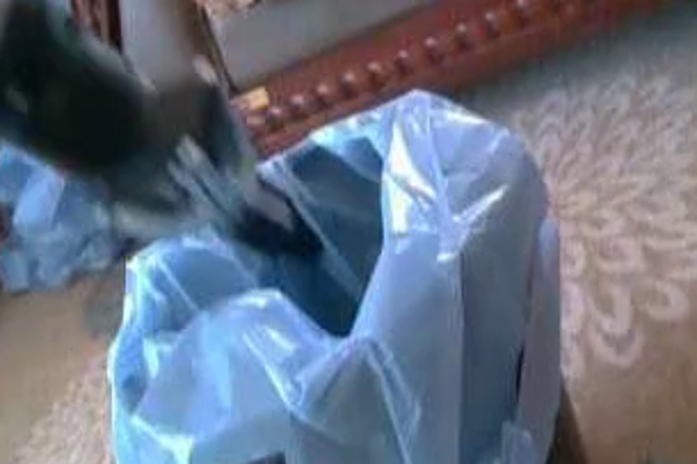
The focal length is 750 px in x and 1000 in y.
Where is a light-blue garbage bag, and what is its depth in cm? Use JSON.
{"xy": [389, 362], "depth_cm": 28.6}
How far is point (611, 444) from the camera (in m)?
0.572
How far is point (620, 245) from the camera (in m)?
0.725
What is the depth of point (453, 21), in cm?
90.7
